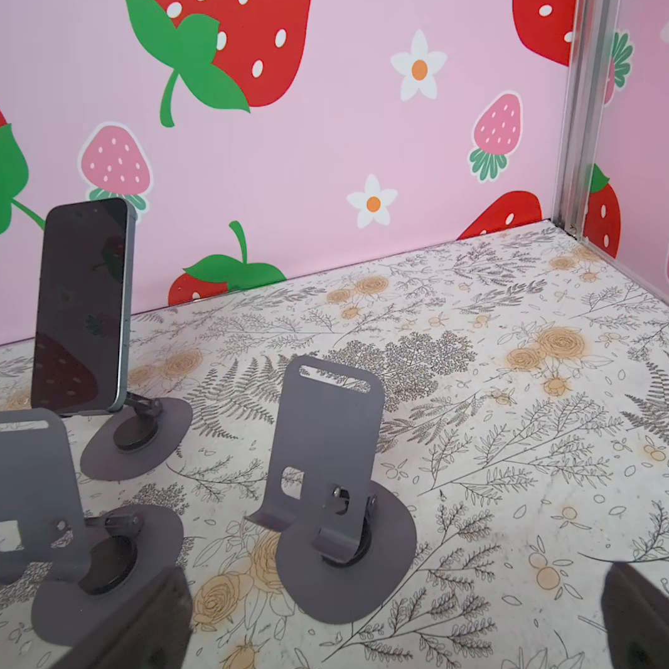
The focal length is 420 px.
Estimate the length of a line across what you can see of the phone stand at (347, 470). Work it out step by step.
Actual span ~ 13.7 cm
Edges: (309, 615), (373, 375)
Span in pixels = sqrt((373 - 309)**2 + (615 - 375)**2) = 248 px
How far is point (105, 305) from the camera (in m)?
0.298
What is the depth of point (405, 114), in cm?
50.0
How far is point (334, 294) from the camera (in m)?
0.490
